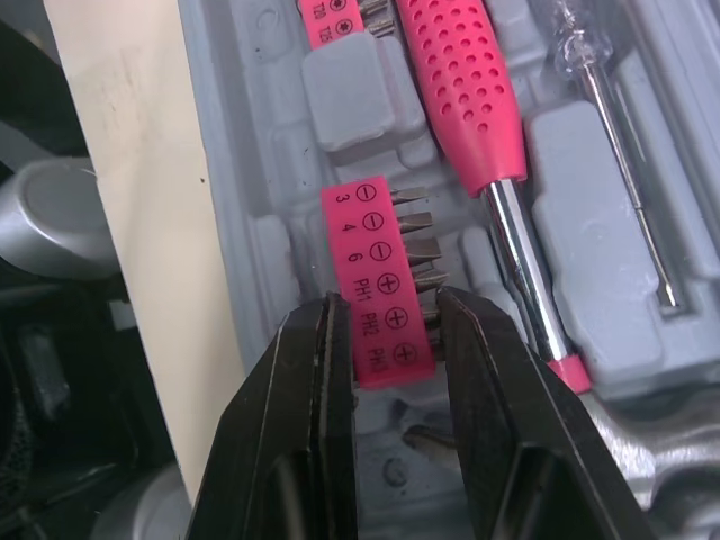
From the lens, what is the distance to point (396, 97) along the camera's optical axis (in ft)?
0.375

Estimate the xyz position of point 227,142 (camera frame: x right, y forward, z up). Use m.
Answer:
(-0.035, 0.116, 0.034)

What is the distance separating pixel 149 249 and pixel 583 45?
0.456 feet

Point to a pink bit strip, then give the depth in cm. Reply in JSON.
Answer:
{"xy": [377, 264], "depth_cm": 10.2}

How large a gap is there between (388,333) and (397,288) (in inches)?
0.42

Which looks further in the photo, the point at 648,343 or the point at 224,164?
the point at 224,164

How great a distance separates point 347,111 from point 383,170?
1.9cm

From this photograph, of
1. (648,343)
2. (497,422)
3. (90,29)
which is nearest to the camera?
(497,422)

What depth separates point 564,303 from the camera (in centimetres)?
9.5

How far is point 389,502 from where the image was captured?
0.333 ft

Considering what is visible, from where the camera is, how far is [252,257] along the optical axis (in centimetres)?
10.8

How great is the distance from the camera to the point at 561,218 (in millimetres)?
99

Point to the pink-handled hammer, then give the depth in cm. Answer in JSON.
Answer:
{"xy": [467, 91], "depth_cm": 10.7}

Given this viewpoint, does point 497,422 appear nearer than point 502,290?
Yes

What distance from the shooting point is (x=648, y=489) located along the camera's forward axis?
8.5 cm

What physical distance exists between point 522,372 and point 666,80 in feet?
0.256

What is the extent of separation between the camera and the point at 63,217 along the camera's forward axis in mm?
278

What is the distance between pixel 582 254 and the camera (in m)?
0.096

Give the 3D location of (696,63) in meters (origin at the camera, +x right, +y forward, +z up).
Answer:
(0.074, 0.095, 0.046)
